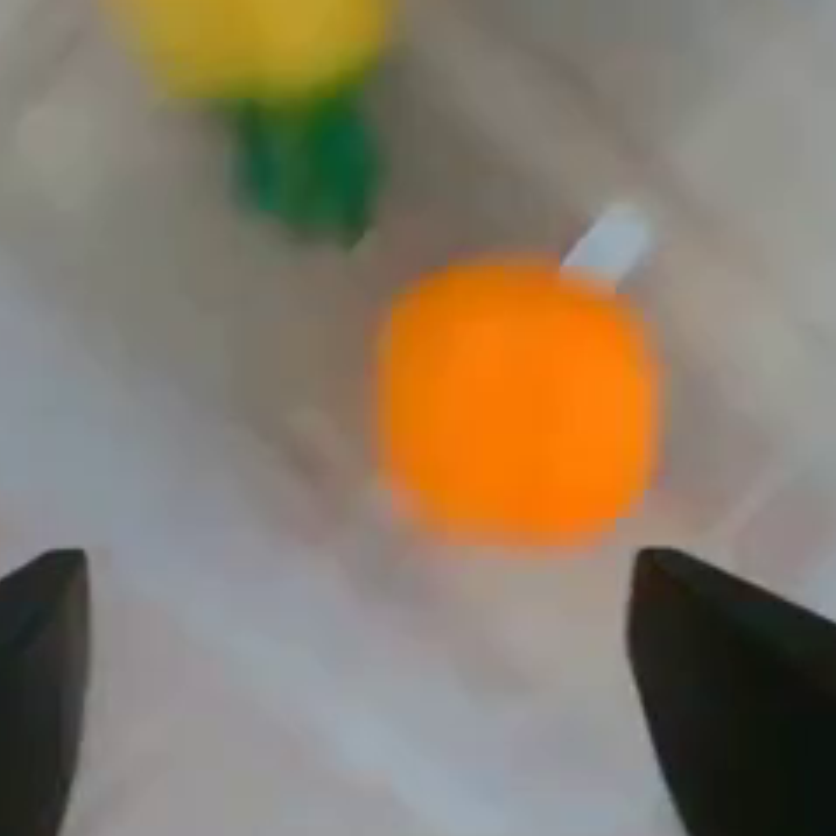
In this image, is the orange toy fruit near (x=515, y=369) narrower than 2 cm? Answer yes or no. No
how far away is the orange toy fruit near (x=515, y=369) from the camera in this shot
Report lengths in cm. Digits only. 19.3
